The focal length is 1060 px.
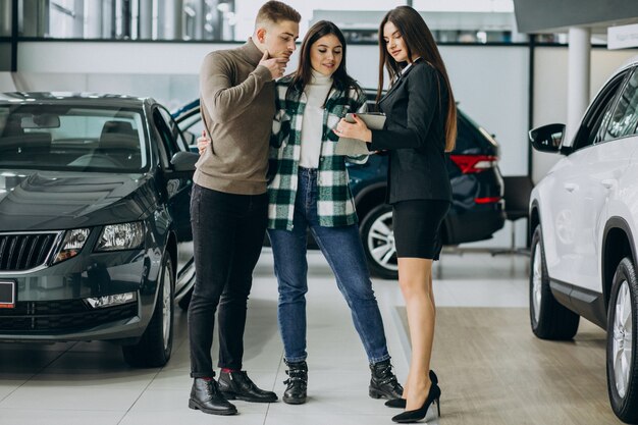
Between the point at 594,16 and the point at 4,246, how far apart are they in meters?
7.16

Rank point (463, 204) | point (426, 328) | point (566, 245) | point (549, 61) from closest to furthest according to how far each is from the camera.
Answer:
1. point (426, 328)
2. point (566, 245)
3. point (463, 204)
4. point (549, 61)

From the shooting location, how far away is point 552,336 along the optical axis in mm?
6258

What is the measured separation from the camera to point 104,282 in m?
4.74

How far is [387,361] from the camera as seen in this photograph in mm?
4691

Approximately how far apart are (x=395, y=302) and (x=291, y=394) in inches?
135

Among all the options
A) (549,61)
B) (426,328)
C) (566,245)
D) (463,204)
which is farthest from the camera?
(549,61)

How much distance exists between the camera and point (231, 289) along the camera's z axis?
4.57 metres

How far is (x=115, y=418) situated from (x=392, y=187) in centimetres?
146

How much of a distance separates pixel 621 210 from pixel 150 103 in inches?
118

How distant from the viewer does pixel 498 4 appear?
12.5 meters

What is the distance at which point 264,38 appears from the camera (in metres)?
4.30

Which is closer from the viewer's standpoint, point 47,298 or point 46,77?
point 47,298

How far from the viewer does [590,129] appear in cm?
567

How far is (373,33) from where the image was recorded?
12.4m

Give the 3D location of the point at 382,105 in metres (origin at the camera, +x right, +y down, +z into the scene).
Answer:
(0.26, -0.44, 4.32)

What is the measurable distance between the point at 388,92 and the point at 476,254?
7.99 m

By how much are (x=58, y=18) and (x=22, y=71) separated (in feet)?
2.50

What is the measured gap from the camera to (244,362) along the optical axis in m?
5.57

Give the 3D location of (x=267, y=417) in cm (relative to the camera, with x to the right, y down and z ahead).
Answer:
(-21, 84, 435)

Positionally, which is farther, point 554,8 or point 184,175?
point 554,8

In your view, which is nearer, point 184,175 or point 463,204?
point 184,175

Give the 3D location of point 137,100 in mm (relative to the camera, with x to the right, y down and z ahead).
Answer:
(-1040, -641, 6062)
